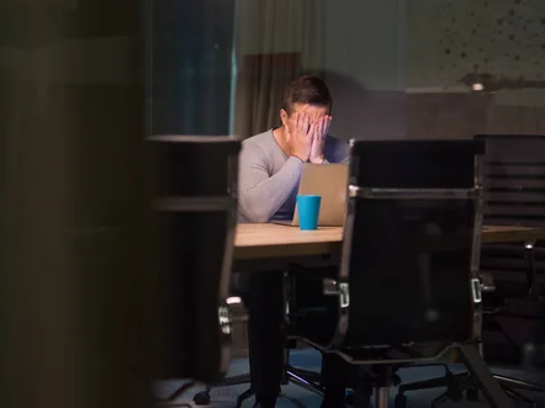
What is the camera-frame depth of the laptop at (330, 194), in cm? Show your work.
Edge pixels: (323, 163), (323, 226)
Actual size across the view ≈ 23.1 cm
Size in the image = 226 - 163 = 63 px
Focal length ≈ 960 px
Depth = focal length * actual size / size in the image = 960 * 23.1 / 63 = 352.0 cm
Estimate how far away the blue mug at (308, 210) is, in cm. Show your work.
Edge pixels: (308, 194), (308, 230)
Actual size across the view ≈ 12.5 cm
Size in the image = 230 - 194 = 36 px
Depth = focal length * actual size / size in the image = 960 * 12.5 / 36 = 333.3 cm
